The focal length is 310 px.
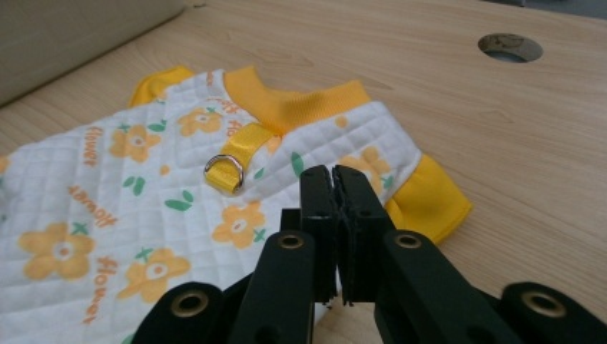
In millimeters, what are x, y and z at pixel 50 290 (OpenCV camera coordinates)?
(-110, 52, 135)

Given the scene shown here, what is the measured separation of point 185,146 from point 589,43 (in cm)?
32.8

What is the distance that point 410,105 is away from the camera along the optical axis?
223 millimetres

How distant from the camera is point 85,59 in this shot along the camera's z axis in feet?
0.959

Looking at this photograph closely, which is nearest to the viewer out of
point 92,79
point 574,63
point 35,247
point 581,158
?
point 35,247

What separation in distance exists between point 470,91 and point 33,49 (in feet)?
1.152

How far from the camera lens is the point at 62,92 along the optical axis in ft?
0.879

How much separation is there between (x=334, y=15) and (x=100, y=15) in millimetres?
225

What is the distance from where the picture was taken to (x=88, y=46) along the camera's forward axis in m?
0.290

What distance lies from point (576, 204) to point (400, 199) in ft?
0.312

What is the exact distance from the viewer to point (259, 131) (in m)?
0.184

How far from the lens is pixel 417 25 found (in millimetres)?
300

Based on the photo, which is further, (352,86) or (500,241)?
(352,86)

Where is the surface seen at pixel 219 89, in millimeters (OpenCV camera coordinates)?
(-57, -57, 215)

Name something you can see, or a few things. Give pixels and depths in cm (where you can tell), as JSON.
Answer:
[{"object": "metal ring", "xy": [224, 172]}, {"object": "yellow sleeve", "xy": [430, 199], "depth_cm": 15.4}]

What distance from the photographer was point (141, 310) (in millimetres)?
127

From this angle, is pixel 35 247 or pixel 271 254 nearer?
pixel 271 254

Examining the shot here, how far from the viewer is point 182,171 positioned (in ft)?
0.579
